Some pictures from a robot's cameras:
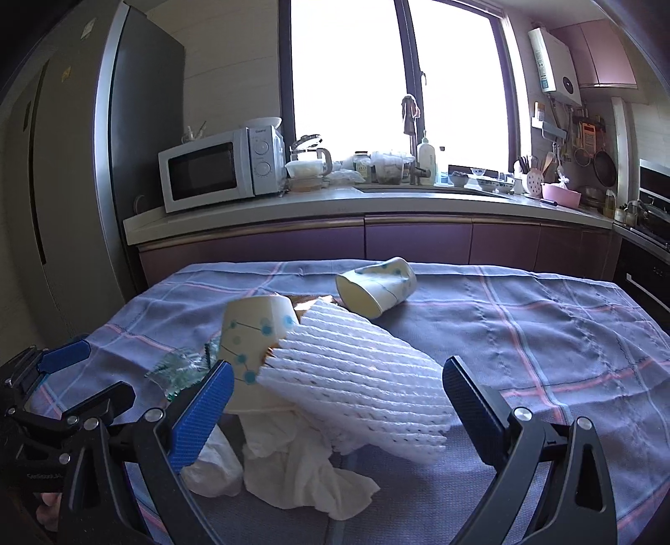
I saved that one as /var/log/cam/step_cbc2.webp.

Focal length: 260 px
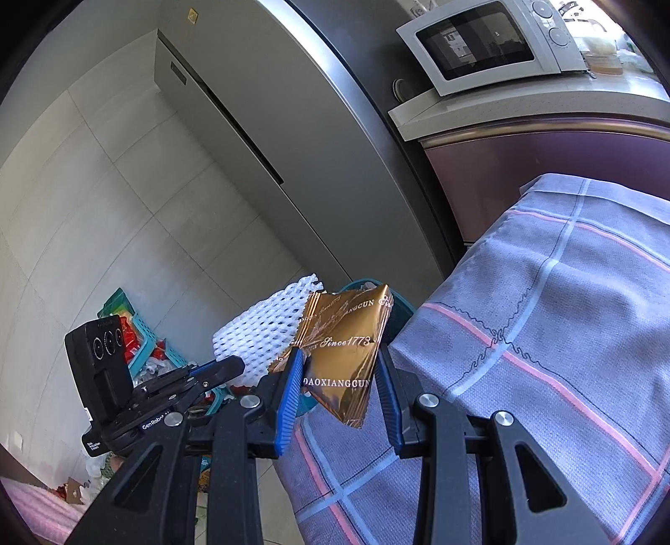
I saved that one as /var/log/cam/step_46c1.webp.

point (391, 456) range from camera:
14.3 cm
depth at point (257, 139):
74.6 cm
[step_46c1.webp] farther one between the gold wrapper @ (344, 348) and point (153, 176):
point (153, 176)
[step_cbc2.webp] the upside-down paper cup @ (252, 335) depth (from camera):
16.1 cm
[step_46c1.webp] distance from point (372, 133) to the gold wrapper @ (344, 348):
53.9 cm
